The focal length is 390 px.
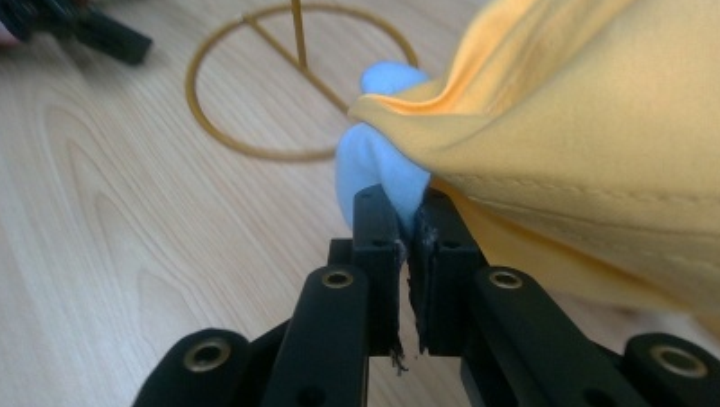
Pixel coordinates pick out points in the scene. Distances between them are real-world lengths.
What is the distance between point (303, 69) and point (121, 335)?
0.195 m

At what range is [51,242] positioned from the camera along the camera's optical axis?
204mm

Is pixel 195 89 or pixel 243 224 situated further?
pixel 195 89

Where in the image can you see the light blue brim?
(380, 166)

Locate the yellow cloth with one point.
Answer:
(589,121)

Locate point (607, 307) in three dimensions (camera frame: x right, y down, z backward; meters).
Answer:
(0.123, 0.051, -0.192)

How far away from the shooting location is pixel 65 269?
0.644ft

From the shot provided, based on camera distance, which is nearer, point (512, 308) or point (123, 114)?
point (512, 308)

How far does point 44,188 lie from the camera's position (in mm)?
221

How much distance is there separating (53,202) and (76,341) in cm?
8.5

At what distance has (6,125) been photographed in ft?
0.804

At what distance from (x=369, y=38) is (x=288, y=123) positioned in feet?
0.335

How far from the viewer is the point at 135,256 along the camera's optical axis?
201mm

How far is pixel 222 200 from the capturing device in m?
0.219

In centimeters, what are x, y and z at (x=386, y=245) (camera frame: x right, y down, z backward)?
(0.5, 0.9, -8.1)

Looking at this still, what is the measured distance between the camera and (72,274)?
19.5 centimetres

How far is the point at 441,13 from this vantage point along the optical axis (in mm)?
315

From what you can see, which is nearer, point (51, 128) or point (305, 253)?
point (305, 253)

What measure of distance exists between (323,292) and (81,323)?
17.3 centimetres
